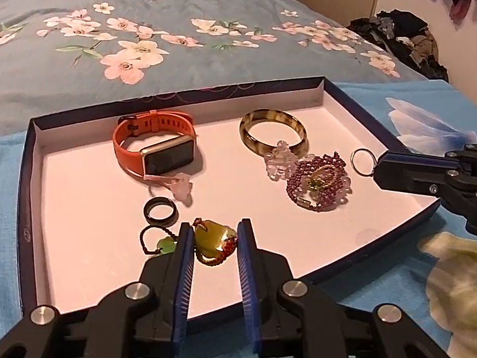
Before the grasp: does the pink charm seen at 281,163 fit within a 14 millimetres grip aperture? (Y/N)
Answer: N.
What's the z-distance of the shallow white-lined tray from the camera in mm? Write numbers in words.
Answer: Two hundred five millimetres.
